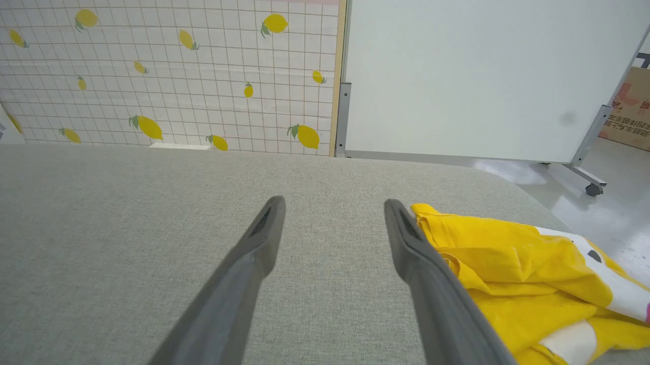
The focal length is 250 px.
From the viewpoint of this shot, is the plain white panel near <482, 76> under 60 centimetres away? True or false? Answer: False
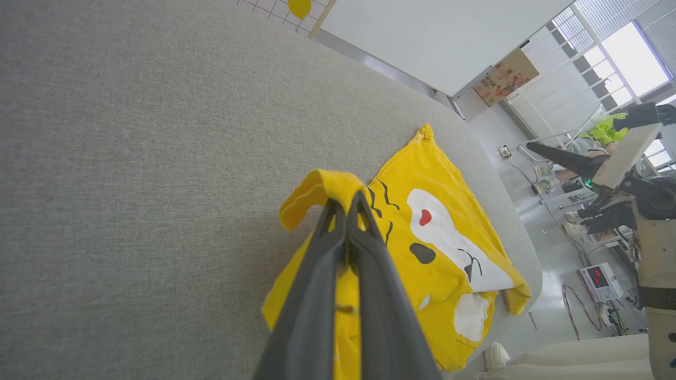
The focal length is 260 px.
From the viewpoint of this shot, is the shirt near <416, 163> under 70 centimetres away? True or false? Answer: True
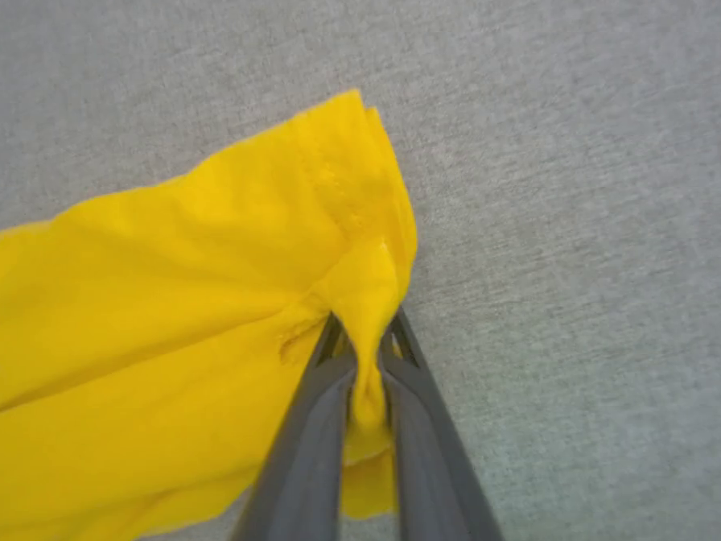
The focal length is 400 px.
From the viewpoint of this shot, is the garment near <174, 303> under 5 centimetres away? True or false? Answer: False
